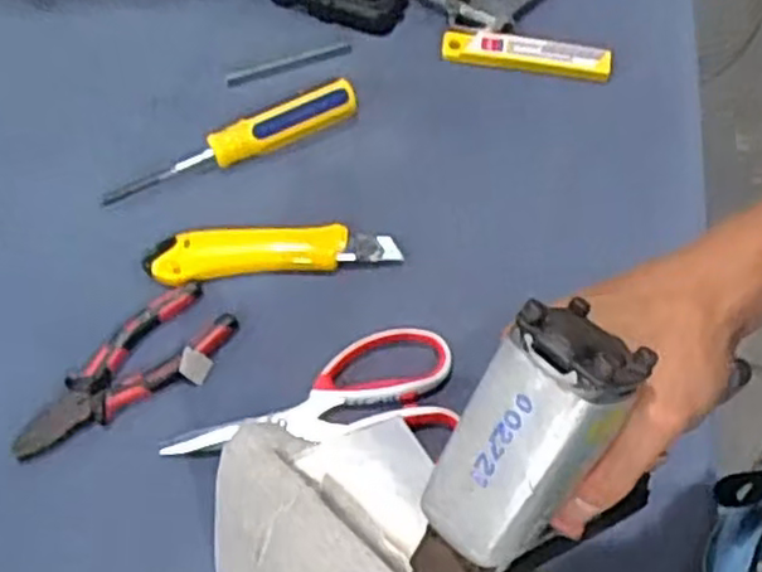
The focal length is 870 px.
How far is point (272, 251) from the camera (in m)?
0.60
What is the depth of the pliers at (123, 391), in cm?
56.8
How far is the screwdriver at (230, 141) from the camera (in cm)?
63.4
